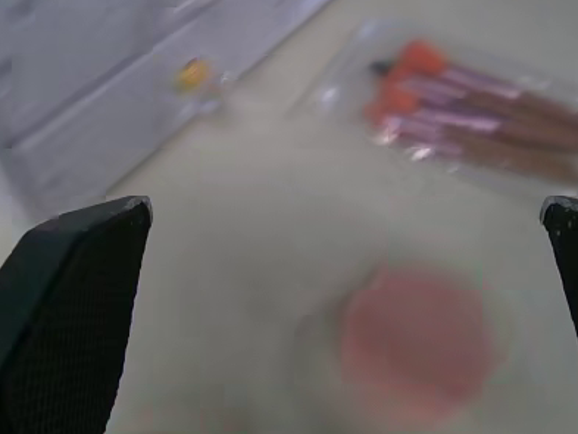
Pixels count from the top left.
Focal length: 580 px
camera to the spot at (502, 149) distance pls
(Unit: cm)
It's roughly 26.9 cm from the lens.
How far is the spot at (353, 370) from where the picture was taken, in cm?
It's about 19.7 cm away.
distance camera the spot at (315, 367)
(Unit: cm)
It's roughly 21.0 cm from the lens.
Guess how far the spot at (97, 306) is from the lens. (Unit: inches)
About 3.0 in.
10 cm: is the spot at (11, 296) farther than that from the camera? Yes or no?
No.
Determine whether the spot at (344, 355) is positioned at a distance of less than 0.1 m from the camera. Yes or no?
No.
